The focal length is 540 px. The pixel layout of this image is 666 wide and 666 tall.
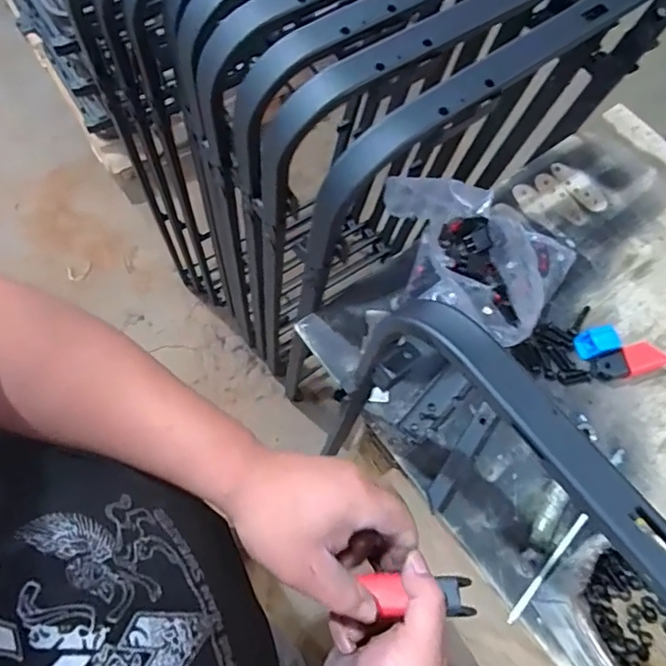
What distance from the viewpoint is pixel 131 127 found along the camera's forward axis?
1461 mm

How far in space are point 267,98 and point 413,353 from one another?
0.857 feet

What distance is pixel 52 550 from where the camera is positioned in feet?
0.890

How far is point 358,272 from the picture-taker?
0.805 meters

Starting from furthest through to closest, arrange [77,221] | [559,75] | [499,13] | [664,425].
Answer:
[77,221], [559,75], [664,425], [499,13]

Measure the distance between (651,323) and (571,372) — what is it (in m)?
0.139

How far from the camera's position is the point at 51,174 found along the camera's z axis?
1580 millimetres

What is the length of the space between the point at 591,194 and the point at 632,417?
12.55 inches

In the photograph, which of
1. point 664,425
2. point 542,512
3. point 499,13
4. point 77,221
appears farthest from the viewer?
point 77,221

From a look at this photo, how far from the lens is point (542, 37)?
462 millimetres

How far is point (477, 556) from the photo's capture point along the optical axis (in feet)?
1.986

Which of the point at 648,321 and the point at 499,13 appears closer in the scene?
the point at 499,13

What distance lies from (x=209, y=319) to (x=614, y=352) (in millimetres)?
1100

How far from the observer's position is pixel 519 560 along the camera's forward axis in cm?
60.4

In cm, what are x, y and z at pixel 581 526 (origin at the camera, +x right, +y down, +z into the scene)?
(26.9, 21.0, 61.0)

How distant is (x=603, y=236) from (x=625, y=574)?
0.428m

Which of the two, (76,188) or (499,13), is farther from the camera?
(76,188)

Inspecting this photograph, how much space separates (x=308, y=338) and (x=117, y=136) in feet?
3.745

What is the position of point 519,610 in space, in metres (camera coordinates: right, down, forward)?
(0.193, 0.288, 0.585)

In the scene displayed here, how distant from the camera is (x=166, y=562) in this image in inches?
12.45

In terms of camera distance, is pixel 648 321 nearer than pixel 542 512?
No

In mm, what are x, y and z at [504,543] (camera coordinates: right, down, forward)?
(186, 228, 607)

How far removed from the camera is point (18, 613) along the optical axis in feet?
0.770
